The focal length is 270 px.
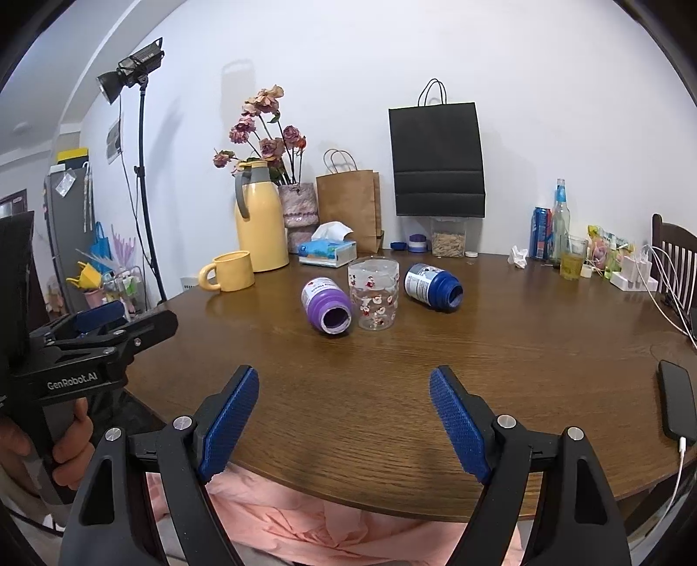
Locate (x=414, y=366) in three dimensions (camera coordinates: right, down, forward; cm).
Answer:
(8.1, 8.3, 29.7)

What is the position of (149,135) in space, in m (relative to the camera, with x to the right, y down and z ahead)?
(-1.195, -0.977, 1.086)

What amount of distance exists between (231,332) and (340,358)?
0.636ft

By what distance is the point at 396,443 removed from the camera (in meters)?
0.200

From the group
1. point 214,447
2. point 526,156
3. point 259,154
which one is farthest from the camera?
point 259,154

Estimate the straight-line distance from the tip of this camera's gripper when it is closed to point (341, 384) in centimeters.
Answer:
16.3

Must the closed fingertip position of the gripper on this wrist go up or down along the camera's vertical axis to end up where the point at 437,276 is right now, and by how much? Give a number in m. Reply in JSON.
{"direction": "up", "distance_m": 0.067}

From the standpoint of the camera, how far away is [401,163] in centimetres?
66.7

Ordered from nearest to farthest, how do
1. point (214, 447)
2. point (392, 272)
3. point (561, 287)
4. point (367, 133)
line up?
1. point (214, 447)
2. point (392, 272)
3. point (561, 287)
4. point (367, 133)

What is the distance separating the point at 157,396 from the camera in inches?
10.01

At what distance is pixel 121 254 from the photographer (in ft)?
5.228

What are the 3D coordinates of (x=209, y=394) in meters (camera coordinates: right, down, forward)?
(-0.157, 0.114, 0.266)

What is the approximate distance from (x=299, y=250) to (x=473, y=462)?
2.362 feet

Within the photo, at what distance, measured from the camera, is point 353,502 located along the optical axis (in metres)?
0.151

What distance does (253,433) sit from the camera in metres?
0.216

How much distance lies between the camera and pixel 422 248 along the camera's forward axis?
806mm

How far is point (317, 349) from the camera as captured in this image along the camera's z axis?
1.148 ft

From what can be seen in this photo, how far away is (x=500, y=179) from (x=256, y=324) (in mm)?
790

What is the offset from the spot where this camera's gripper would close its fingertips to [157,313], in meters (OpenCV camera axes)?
(-0.123, -0.025, 0.014)

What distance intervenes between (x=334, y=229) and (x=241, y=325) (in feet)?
1.340

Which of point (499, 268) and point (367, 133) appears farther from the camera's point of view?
point (367, 133)

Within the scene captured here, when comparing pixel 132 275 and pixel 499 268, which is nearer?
pixel 499 268

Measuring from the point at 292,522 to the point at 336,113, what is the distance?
1.020 meters

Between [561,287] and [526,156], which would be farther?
[526,156]

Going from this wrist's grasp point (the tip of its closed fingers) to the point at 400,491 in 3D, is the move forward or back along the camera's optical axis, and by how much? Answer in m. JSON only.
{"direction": "forward", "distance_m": 0.026}

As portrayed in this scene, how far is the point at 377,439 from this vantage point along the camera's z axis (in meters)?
0.206

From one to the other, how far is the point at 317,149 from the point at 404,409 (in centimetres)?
87.8
